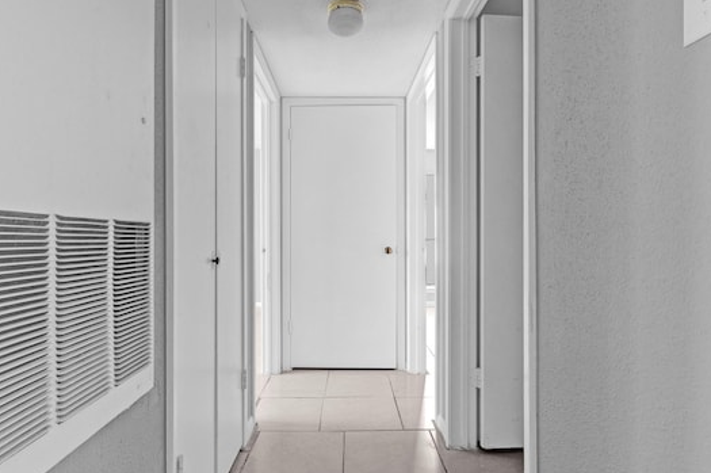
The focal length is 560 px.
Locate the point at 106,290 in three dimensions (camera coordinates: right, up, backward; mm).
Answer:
(-509, -111, -1125)

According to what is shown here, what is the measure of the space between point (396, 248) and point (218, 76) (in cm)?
238

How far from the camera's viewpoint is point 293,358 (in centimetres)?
422

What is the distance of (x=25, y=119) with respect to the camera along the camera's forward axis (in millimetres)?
845

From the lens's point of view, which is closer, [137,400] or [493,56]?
[137,400]

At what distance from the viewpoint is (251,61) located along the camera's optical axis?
9.66ft

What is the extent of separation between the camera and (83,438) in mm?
1009

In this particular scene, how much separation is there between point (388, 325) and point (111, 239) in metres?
3.25

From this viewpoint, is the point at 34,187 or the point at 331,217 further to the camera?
the point at 331,217

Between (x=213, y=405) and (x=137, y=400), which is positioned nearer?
(x=137, y=400)

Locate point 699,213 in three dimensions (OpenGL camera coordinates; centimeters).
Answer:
(57, 4, -92)

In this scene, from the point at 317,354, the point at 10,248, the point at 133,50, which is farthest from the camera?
the point at 317,354

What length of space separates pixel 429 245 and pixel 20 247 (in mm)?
6444

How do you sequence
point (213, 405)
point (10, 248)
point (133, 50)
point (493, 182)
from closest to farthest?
1. point (10, 248)
2. point (133, 50)
3. point (213, 405)
4. point (493, 182)

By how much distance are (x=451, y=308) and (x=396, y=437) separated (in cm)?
72

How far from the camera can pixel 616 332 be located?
3.84ft

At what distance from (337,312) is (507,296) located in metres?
1.92

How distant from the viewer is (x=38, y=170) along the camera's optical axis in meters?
0.88

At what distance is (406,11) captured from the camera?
2.71 m

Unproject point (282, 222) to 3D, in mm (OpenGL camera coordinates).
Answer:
(-557, 101, -4221)

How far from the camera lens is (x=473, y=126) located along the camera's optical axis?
2606 millimetres

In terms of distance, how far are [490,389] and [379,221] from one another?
1.95m

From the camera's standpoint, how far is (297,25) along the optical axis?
2870mm
